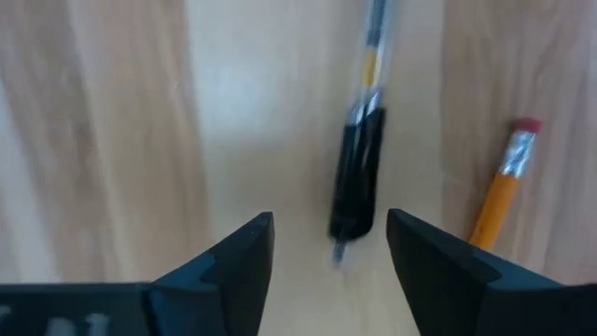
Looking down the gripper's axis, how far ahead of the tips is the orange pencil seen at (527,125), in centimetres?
1.1 cm
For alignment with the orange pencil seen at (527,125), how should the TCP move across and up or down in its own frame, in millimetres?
Right 71 mm / up 34 mm
